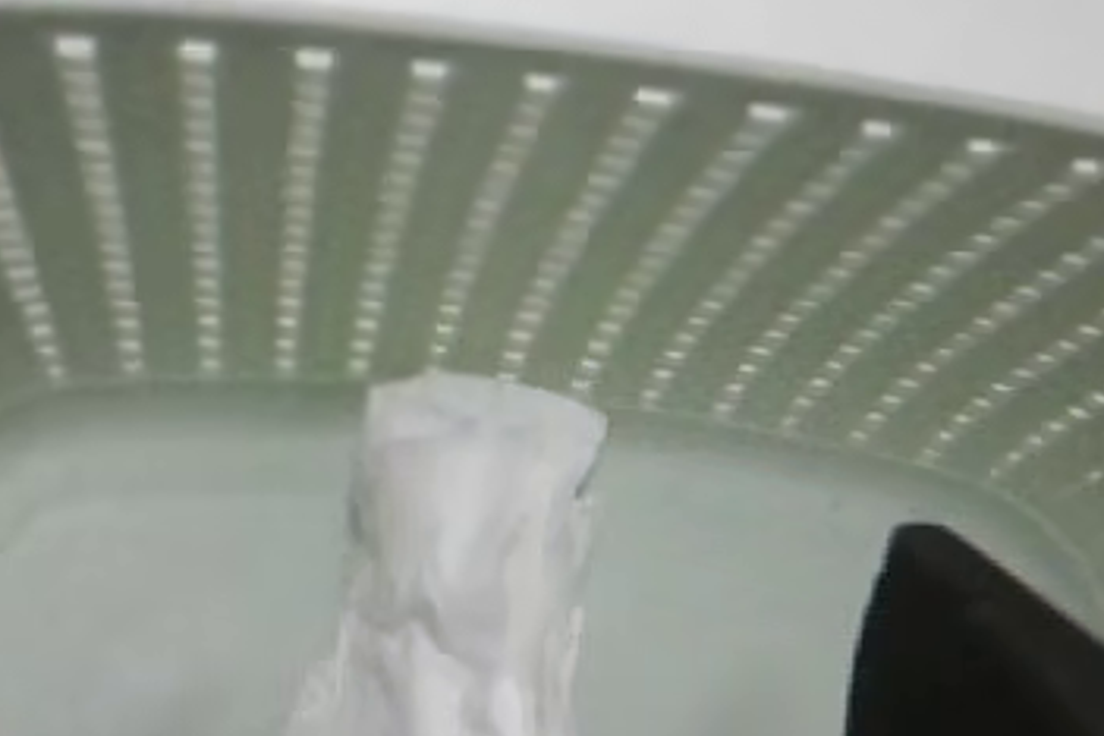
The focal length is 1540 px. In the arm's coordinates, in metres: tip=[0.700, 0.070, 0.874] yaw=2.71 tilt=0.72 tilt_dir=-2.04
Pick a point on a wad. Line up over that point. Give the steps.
Wad: pixel (410, 589)
Spot straight below the gripper: (398, 721)
Gap right in the picture ~ 0.002 m
Gap up in the picture ~ 0.016 m
Picture right, in the arm's axes = (cos(yaw), sin(yaw)) = (cos(2.71), sin(2.71)) = (-0.908, 0.418)
Picture up, in the arm's axes = (-sin(yaw), cos(yaw)) = (-0.418, -0.908)
Move = gap right * picture right + gap up * picture up = 0.002 * (-0.908, 0.418) + 0.016 * (-0.418, -0.908) = (-0.009, -0.014) m
Goal = tip + move = (0.700, 0.070) + (-0.009, -0.014) = (0.691, 0.056) m
Distance to move = sqrt((-0.009)**2 + (-0.014)**2) = 0.017 m
Lined up before moving (within 0.02 m)? 0.017 < 0.02, so yes
